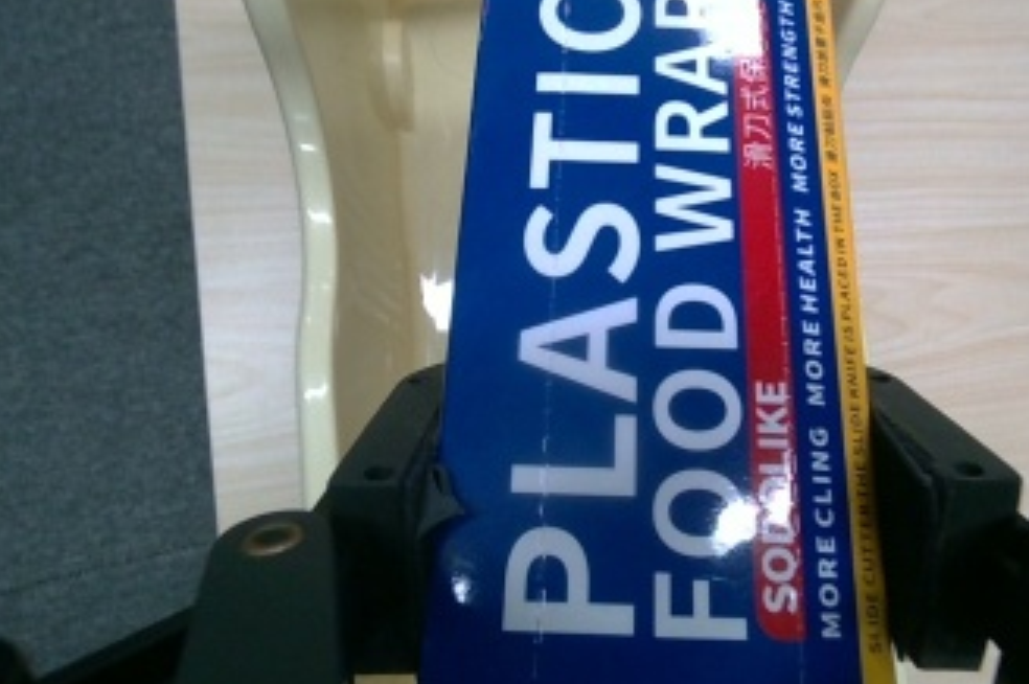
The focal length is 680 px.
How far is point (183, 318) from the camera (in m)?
0.992
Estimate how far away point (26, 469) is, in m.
0.952
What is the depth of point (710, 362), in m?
0.087
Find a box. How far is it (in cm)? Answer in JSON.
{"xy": [657, 610], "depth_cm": 7.7}
